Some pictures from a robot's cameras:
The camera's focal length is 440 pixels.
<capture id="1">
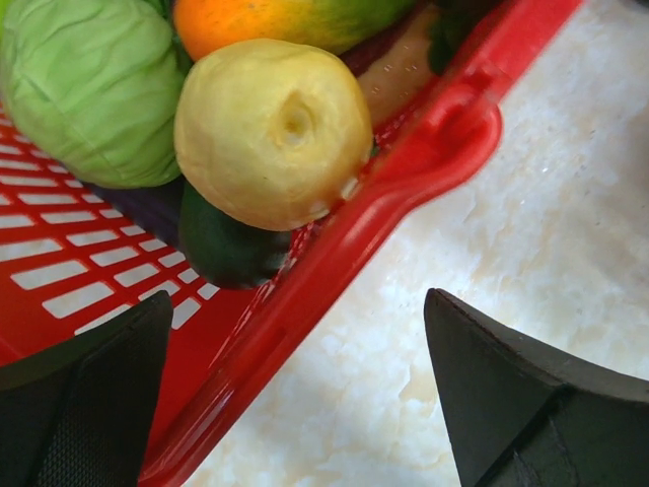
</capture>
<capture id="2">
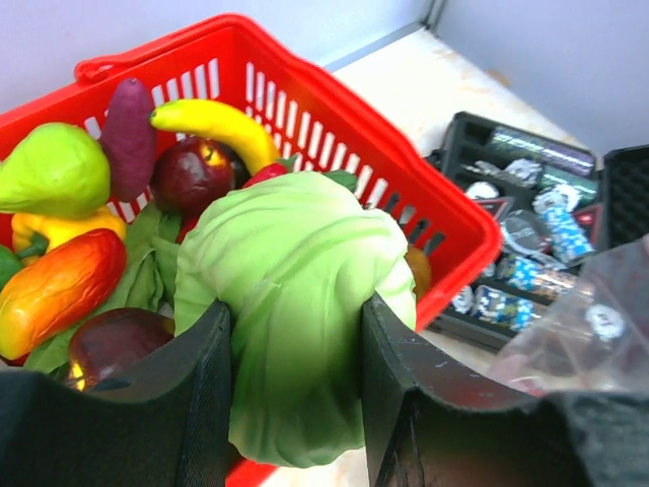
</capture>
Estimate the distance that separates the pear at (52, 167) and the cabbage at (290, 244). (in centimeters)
Somewhere around 25.7 centimeters.

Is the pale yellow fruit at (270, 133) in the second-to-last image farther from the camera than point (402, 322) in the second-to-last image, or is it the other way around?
Point (402, 322) in the second-to-last image is farther.

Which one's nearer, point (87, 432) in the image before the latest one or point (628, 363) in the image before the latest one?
Point (87, 432) in the image before the latest one, it seems.

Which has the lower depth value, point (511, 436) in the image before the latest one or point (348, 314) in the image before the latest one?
The nearer one is point (511, 436) in the image before the latest one.

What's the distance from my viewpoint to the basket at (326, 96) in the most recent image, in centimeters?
About 36.7 centimeters from the camera.

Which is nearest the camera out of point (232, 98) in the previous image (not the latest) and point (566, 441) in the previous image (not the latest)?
Point (566, 441) in the previous image (not the latest) is closer.

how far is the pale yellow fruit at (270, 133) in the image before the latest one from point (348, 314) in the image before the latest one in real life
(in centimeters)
roughly 24.7 centimeters

